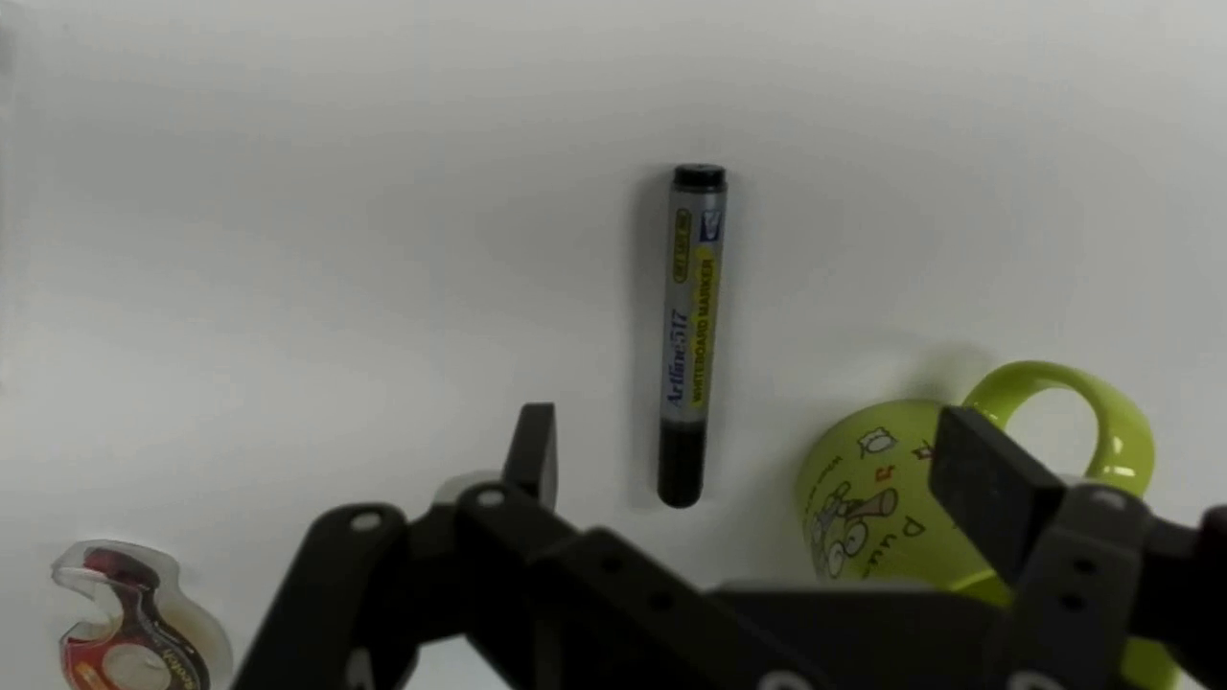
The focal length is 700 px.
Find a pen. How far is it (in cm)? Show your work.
Location: (691, 327)
Edges: (663, 335), (715, 337)
Size in the image = sqrt((715 - 663)**2 + (337 - 335)**2) = 52 px
Actual size ~ 1.8 cm
Distance from the camera = focal length * actual size / size in the image = 700 * 1.8 / 52 = 24.2 cm
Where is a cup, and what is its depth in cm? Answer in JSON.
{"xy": [882, 479], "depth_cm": 23.0}
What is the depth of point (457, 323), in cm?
25.9
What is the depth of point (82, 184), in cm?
24.2
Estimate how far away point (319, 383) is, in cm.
26.9
